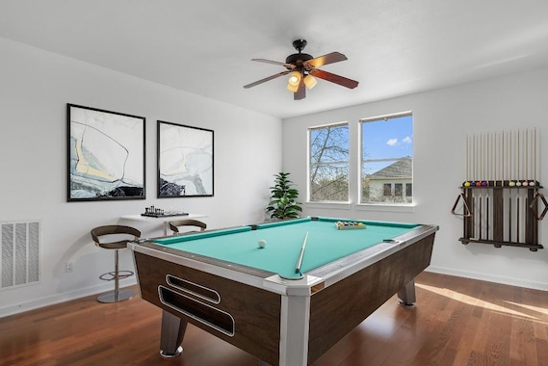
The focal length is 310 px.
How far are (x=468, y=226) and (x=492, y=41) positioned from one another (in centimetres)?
229

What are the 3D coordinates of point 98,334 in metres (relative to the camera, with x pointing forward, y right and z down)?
(2.47, -1.43, 1.23)

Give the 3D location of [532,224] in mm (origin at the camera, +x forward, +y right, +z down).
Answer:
(3709, 3060, 498)

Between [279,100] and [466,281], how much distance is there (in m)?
3.66

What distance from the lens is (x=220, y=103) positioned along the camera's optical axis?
498cm

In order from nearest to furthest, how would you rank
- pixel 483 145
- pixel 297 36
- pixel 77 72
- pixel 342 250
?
1. pixel 342 250
2. pixel 297 36
3. pixel 77 72
4. pixel 483 145

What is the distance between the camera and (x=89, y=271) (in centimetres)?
346

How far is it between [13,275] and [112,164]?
1452 mm

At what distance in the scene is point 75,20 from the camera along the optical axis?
102 inches

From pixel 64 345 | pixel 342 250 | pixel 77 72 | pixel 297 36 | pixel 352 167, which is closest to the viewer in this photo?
pixel 342 250

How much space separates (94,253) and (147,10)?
267 cm

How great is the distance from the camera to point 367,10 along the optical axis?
2.47m

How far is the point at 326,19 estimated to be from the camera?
2589 mm

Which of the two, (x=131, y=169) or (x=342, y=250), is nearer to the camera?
(x=342, y=250)

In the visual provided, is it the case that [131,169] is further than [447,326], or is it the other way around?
[131,169]

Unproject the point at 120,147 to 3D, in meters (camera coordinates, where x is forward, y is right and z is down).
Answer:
(3.74, -1.87, -0.43)

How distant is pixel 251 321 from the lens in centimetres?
133

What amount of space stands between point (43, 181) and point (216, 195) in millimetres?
2290

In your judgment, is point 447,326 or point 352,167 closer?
point 447,326

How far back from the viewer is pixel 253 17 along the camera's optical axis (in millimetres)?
2553

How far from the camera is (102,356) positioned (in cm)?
214

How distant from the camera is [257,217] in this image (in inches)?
223

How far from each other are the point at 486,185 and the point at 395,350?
2.73 metres
